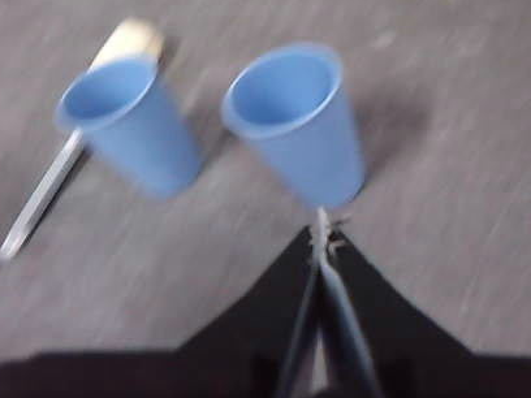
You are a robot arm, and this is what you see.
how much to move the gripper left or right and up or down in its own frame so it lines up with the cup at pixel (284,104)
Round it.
Left 3cm, down 7cm
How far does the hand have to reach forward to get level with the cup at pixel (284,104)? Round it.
31cm
